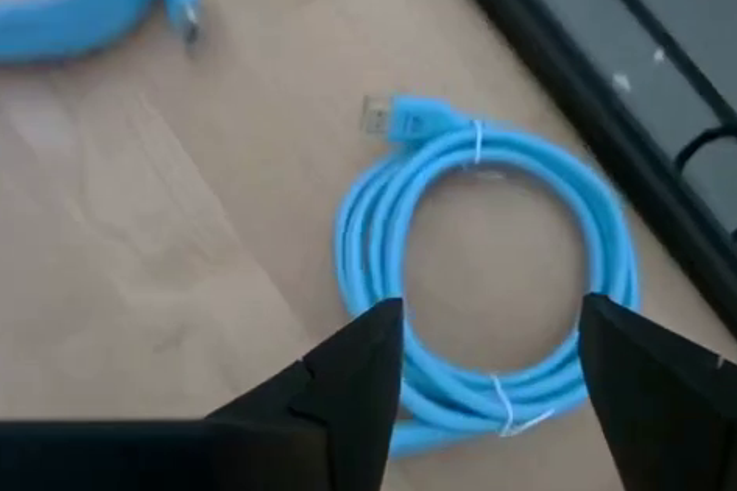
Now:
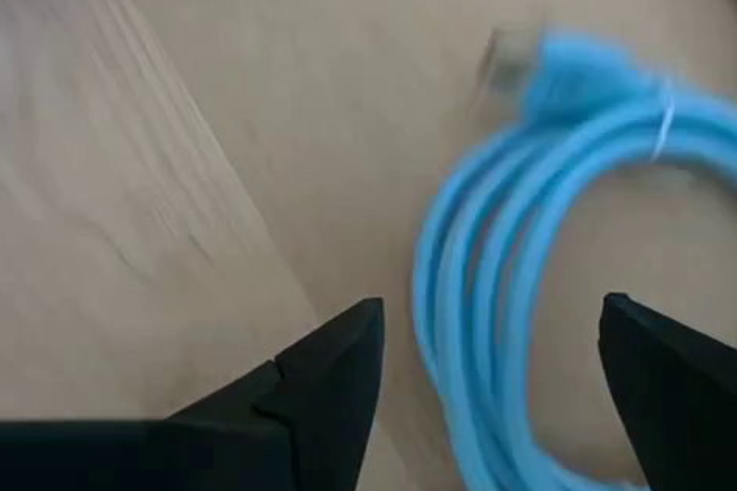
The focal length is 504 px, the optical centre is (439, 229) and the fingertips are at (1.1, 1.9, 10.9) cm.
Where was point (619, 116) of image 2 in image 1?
[448, 139]
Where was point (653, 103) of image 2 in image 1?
[469, 130]
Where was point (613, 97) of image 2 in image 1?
[438, 125]
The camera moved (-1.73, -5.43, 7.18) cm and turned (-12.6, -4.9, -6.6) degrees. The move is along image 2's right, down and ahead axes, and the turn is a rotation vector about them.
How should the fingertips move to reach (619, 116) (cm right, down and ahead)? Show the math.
In image 1: (448, 139)
Lens distortion: small
Without the rotation = (448, 139) rotated by (12.6, 4.9, 6.6) degrees = (511, 22)
Disparity in x = 511 − 619 = -108 px
Pixels from centre = 511 − 439 = 72 px
Depth = (focal length × move right − pixels from centre × move ahead) / disparity = (504 × (-1.73) − 72 × 7.18) / (-108) = (-871.92 − 516.96) / (-108) = -1388.88 / (-108) = 12.9 cm
Right of the camera = (x − centre x) × depth / focal length = (619 − 439) × 12.9 / 504 = 4.6 cm
Down from the camera = (y − centre y) × depth / focal length = (116 − 229) × 12.9 / 504 = -2.9 cm
Offset = (right, down, depth) − fingertips = (4.6, -2.9, 12.9) − (1.1, 1.9, 10.9) = (3.5, -4.8, 2.0) cm
Is that point where the fingertips would close? no
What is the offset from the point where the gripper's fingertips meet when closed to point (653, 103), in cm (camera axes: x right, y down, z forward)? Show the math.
In image 1: (469, 130)
Lens distortion: small
Without the rotation = (469, 130) rotated by (12.6, 4.9, 6.6) degrees = (535, 13)
Disparity in x = 535 − 653 = -118 px
Pixels from centre = 535 − 439 = 96 px
Depth = (focal length × move right − pixels from centre × move ahead) / disparity = (504 × (-1.73) − 96 × 7.18) / (-118) = (-871.92 − 689.28) / (-118) = -1561.2 / (-118) = 13.2 cm
Right of the camera = (x − centre x) × depth / focal length = (653 − 439) × 13.2 / 504 = 5.6 cm
Down from the camera = (y − centre y) × depth / focal length = (103 − 229) × 13.2 / 504 = -3.3 cm
Offset = (right, down, depth) − fingertips = (5.6, -3.3, 13.2) − (1.1, 1.9, 10.9) = (4.5, -5.2, 2.3) cm
Is that point where the fingertips would close? no
